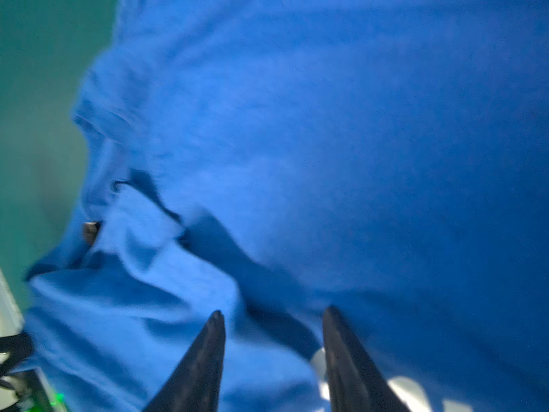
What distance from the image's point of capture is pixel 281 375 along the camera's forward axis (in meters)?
0.107

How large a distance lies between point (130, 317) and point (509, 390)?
0.175m

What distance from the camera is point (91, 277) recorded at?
162 mm

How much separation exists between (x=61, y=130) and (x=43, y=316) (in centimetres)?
14.6

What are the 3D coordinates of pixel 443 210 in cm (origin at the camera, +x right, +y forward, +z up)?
(5.5, 7.7, -0.1)

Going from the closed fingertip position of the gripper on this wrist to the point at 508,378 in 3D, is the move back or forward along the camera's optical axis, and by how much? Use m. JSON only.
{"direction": "back", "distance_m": 0.021}

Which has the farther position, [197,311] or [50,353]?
[50,353]

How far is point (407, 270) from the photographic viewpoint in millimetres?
84

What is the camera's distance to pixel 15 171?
26.1 cm

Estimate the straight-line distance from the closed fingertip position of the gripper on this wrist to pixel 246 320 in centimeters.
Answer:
1.6

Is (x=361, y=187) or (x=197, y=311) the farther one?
(x=197, y=311)

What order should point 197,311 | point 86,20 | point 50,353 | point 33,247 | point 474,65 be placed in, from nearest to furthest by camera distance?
point 474,65 < point 197,311 < point 86,20 < point 50,353 < point 33,247

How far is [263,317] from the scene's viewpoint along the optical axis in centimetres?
11.1

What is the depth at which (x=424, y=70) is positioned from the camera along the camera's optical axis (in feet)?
0.238

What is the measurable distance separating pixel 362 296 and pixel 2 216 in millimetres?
450

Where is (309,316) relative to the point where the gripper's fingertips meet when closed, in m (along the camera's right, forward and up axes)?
(0.018, 0.005, 0.002)

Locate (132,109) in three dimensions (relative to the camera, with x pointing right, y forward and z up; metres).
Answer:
(-0.082, 0.129, 0.053)

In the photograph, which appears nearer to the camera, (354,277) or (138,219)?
(354,277)

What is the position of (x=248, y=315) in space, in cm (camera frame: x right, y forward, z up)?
(-1.2, 11.1, -4.8)

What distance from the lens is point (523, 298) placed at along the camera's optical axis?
71 mm

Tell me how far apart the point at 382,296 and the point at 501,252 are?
0.037 meters

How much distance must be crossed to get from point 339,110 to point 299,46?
28mm

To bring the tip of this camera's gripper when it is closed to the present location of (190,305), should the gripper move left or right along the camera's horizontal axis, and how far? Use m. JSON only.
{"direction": "left", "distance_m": 0.041}

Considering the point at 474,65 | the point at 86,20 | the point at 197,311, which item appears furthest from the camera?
the point at 86,20

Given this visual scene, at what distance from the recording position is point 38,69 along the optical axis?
201 millimetres

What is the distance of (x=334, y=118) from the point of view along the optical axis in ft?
0.283

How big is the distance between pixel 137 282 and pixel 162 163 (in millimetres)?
76
